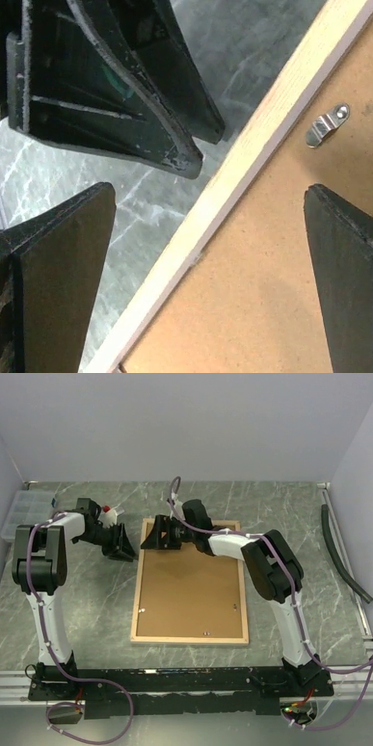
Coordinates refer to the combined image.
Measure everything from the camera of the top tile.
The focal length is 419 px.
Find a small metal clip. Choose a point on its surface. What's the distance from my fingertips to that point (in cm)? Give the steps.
Where the fingertips would meet: at (209, 192), depth ~ 14.9 cm
Small metal clip: at (327, 125), depth ~ 16.5 cm
Forward = object depth - fingertip depth = 16.5 - 14.9 = 1.6 cm
Right of the fingertips ~ 4.6 cm
Down from the fingertips ~ -2.5 cm
Straight-line distance = sqrt(forward**2 + right**2 + down**2) = sqrt(1.6**2 + 4.6**2 + (-2.5)**2) = 5.5 cm
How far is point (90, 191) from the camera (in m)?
0.13
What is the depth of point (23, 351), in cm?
8.3
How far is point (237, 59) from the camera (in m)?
0.22
